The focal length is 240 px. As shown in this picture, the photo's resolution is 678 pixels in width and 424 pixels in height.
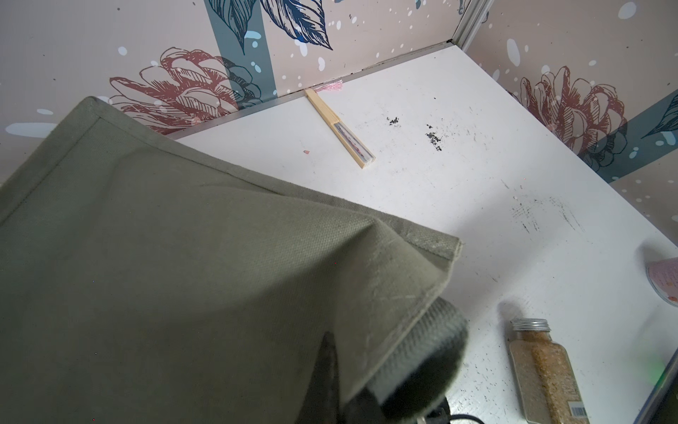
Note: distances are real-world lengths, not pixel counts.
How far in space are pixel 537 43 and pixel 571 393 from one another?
2.178 ft

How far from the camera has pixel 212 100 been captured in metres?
0.46

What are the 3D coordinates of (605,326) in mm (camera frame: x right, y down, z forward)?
(427, 177, 377)

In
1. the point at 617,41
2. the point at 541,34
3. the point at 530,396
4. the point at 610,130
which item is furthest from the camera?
the point at 541,34

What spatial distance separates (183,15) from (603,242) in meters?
0.80

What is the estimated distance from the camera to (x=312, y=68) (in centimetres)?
52.2

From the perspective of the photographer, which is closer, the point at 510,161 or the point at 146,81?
the point at 146,81

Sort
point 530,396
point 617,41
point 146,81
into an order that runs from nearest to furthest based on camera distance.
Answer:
point 530,396
point 146,81
point 617,41

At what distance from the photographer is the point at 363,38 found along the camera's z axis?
53.9 centimetres

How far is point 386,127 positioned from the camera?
1.641 feet

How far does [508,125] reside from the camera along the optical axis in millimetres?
554

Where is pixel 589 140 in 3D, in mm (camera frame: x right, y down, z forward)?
(590, -147, 554)

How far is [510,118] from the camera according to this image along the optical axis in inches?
22.20

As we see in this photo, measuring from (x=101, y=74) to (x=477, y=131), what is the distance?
681 millimetres

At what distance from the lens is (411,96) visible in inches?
21.73

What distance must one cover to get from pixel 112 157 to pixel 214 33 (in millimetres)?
306

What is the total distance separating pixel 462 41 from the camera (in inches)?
27.40

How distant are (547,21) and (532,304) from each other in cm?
57.8

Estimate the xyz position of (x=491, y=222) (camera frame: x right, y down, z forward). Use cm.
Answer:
(28.2, 2.5, 43.4)

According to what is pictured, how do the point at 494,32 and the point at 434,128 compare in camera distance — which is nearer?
the point at 434,128

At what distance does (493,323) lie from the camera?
35.9 centimetres

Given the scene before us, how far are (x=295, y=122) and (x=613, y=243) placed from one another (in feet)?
2.12

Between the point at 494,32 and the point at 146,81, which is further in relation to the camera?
the point at 494,32
